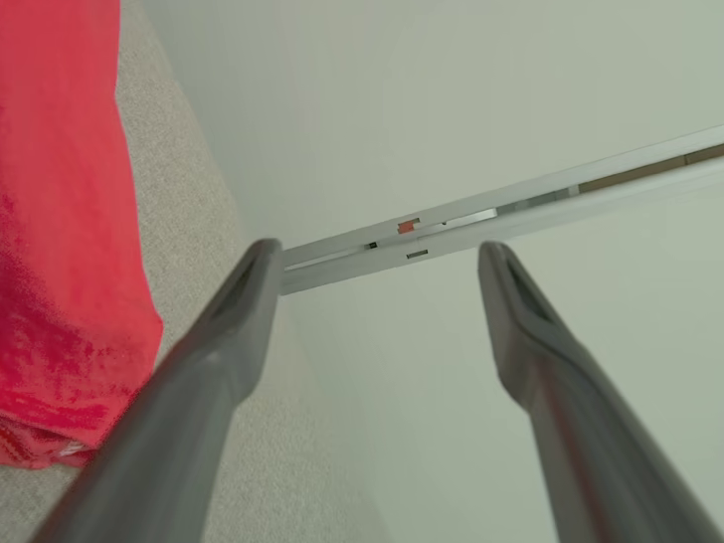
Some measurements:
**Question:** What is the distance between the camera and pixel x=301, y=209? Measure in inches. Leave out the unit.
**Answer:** 30.4

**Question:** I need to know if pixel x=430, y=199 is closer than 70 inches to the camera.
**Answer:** Yes.

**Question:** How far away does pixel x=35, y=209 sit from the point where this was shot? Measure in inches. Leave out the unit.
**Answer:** 6.2

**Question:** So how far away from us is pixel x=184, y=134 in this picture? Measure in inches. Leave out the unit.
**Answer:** 14.7

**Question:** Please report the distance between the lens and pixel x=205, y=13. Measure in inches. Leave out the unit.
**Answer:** 25.6

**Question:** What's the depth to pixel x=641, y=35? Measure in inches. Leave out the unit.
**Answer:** 24.7

